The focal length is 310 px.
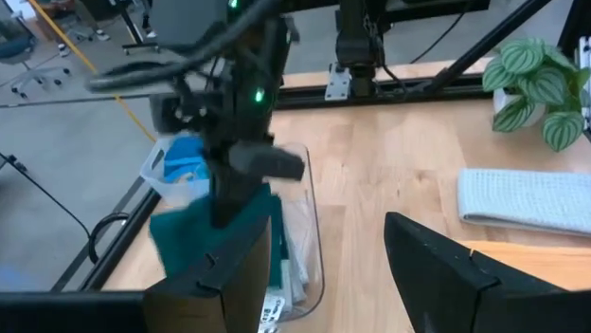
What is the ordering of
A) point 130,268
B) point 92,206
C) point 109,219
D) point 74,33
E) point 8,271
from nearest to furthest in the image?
1. point 130,268
2. point 109,219
3. point 8,271
4. point 92,206
5. point 74,33

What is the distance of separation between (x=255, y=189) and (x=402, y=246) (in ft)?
0.773

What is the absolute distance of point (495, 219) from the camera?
397 mm

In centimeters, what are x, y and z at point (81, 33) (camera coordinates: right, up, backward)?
(-321.2, 199.2, -459.6)

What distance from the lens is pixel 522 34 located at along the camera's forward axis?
0.528 meters

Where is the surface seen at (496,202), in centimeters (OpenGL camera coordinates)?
(26.9, -4.8, -40.5)

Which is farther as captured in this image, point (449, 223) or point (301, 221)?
point (301, 221)

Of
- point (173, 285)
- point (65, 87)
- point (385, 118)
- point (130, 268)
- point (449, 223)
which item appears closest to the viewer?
point (173, 285)

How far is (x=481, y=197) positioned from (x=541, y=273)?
0.116m

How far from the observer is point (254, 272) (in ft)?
0.264

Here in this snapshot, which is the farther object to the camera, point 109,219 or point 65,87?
point 65,87

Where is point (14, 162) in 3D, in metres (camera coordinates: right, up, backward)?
(-2.348, 0.031, -2.550)

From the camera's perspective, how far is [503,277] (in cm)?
6.0

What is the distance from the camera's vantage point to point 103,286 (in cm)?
45.3

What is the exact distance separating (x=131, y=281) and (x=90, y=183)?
207.6 centimetres

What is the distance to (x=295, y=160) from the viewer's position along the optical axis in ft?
0.806

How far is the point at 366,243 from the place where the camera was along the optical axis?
16.66 inches

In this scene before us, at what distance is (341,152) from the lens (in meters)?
0.576

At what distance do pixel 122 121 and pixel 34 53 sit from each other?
9.405 ft

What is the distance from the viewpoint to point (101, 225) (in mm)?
1432

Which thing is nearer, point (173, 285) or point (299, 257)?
point (173, 285)

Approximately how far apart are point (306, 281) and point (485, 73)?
431 millimetres

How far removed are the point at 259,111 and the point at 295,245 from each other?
0.769 ft
